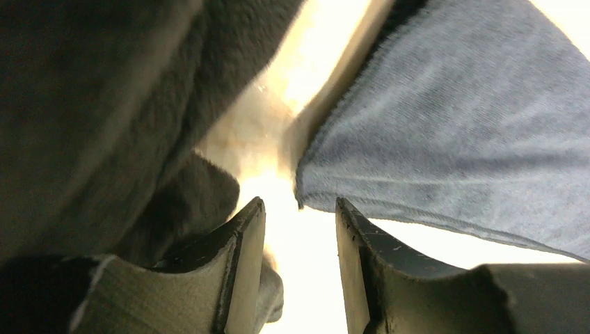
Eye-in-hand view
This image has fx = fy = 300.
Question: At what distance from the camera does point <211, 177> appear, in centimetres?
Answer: 14.7 cm

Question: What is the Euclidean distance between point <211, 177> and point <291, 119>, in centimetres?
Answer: 4.9 cm

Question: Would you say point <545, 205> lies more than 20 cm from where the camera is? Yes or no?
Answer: yes

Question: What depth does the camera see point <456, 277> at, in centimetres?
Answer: 4.1 cm

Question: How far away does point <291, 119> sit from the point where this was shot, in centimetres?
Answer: 14.9 cm

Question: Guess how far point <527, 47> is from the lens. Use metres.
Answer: 0.165 m

